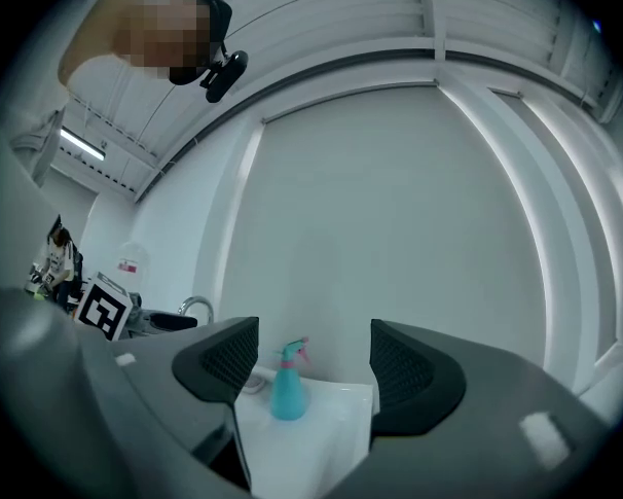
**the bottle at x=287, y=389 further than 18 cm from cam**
yes

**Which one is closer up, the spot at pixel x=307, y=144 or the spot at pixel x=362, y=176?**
the spot at pixel x=362, y=176

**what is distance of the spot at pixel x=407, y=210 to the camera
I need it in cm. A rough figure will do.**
around 53 cm

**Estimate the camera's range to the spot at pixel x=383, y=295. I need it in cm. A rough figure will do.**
around 48 cm

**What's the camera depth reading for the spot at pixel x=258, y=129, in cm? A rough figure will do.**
around 112 cm

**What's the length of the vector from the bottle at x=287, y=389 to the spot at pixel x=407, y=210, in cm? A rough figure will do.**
around 69 cm

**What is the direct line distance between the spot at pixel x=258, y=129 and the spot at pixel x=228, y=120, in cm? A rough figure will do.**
around 51 cm

